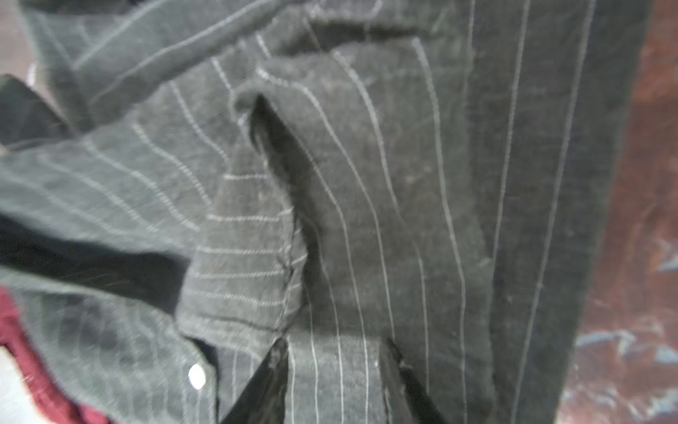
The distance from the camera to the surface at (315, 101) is 65 millimeters.
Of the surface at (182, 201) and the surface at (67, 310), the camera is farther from the surface at (67, 310).
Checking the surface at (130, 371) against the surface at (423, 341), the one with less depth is the surface at (423, 341).
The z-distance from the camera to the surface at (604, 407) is 73 millimeters.
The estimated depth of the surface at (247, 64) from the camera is 67 millimeters.
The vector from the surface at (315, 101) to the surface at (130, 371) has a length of 181 millimeters.
